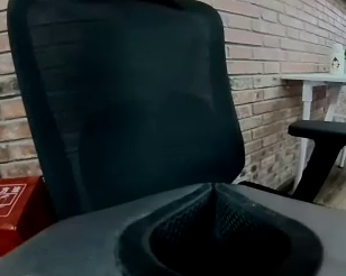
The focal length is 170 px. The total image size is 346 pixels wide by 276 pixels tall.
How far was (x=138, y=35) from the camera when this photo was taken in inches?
13.02

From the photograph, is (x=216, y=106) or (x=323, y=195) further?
(x=323, y=195)

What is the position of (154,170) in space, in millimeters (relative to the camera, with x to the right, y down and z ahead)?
(-37, 64, 347)

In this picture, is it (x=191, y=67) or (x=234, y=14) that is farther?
(x=234, y=14)

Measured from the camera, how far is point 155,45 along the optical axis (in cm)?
34.7

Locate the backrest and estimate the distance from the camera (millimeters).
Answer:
(123, 98), 324 millimeters

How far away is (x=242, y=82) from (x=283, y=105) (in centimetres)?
31.5

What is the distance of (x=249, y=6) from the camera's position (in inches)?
19.90

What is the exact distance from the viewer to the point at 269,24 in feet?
1.836

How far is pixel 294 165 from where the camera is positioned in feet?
2.926

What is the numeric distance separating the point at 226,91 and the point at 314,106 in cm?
86.8

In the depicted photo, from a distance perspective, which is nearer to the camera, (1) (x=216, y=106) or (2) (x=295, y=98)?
(1) (x=216, y=106)

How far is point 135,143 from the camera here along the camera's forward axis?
33.4 centimetres

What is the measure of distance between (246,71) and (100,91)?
0.540 metres

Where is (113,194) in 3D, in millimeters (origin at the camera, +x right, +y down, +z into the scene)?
(-108, 104, 313)

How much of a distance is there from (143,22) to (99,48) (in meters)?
0.121

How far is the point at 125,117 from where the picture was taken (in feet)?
1.070

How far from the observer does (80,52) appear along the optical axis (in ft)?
0.943
